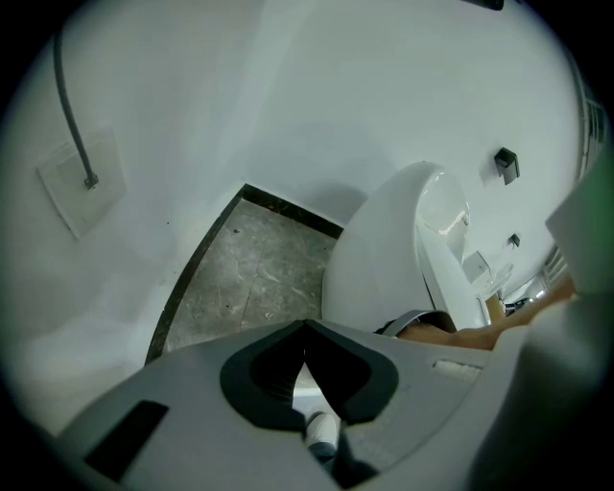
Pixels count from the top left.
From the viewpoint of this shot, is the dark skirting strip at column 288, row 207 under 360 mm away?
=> No
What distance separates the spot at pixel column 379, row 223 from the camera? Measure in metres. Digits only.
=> 0.371
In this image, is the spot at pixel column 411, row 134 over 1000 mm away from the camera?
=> No
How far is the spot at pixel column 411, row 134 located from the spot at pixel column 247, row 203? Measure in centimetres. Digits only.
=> 84.1
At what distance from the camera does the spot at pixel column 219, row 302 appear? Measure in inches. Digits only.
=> 15.8
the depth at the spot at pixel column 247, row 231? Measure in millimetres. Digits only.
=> 616
